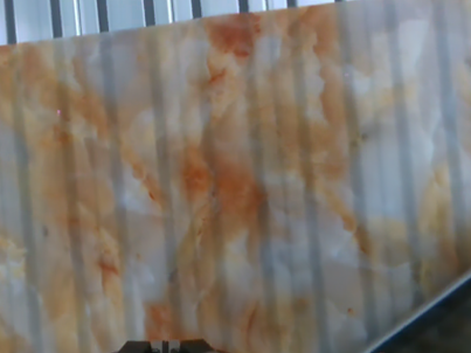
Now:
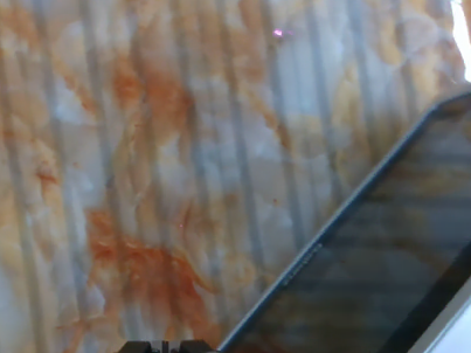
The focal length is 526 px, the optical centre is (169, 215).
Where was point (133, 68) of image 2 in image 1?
[204, 159]
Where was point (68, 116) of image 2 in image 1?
[134, 205]
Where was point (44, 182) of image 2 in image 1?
[106, 272]
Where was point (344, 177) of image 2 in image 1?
[427, 290]
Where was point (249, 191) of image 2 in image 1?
[319, 296]
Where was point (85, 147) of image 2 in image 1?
[149, 239]
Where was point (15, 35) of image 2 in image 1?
[85, 121]
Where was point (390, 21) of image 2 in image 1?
out of view
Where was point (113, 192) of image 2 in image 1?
[175, 287]
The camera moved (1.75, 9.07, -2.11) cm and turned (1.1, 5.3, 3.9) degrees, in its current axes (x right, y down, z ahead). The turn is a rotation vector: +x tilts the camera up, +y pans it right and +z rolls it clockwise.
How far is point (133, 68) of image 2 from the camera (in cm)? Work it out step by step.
Match in image 1: (204, 159)
Lens distortion: small
Without the rotation = (204, 159) rotated by (-1.1, -5.3, -3.9) degrees = (152, 169)
Disparity in y = 169 - 68 = 101 px
Pixels from centre = 169 - 215 = -46 px
Depth = (focal length * move down - pixels from centre * move ahead) / disparity = (526 * 9.07 - (-46) * (-2.11)) / 101 = (4770.82 - 97.06) / 101 = 4673.76 / 101 = 46.3 cm
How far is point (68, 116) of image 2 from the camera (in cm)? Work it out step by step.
Match in image 1: (134, 205)
Lens distortion: small
Without the rotation = (134, 205) rotated by (-1.1, -5.3, -3.9) degrees = (84, 219)
Disparity in y = 219 - 116 = 103 px
Pixels from centre = 219 - 215 = 4 px
Depth = (focal length * move down - pixels from centre * move ahead) / disparity = (526 * 9.07 - 4 * (-2.11)) / 103 = (4770.82 - (-8.44)) / 103 = 4779.26 / 103 = 46.4 cm
